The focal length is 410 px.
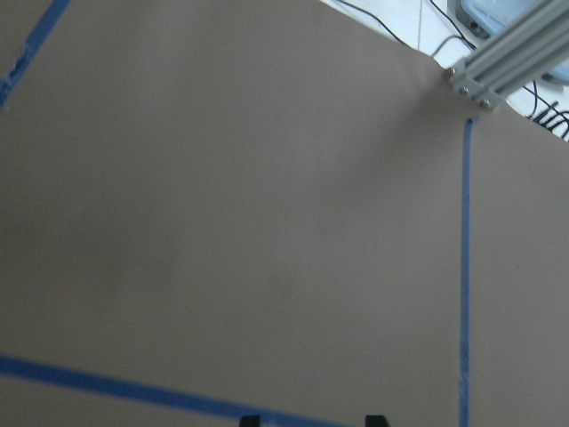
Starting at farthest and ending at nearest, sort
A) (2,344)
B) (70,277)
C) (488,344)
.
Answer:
(488,344) → (70,277) → (2,344)

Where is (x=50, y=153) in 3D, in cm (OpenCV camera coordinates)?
(-15.0, -4.0, 26.5)

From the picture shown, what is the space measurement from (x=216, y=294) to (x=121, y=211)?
8.3 centimetres

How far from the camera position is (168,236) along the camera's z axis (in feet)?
0.917

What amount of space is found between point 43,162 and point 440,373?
1.089 ft

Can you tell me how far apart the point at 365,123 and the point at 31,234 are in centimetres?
29.0

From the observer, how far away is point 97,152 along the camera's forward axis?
0.912 ft

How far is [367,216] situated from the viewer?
0.359 meters

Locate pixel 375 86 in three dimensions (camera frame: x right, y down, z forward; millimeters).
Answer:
(92, -131, 418)

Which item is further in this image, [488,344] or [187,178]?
[488,344]

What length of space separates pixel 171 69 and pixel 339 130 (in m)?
0.153

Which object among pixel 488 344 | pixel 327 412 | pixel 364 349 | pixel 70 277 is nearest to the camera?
pixel 70 277

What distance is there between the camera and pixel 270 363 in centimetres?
28.0

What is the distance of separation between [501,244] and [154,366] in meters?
0.352

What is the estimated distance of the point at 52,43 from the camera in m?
0.290

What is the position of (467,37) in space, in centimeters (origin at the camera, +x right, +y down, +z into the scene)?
(32.0, -31.3, 72.5)

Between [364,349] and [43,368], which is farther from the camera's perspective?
[364,349]

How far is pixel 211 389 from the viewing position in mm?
259

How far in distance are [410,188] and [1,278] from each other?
327 mm

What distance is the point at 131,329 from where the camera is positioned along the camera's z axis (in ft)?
0.823

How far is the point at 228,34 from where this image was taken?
1.184 ft

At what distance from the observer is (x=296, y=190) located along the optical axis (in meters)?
0.336

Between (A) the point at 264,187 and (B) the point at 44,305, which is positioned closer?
(B) the point at 44,305
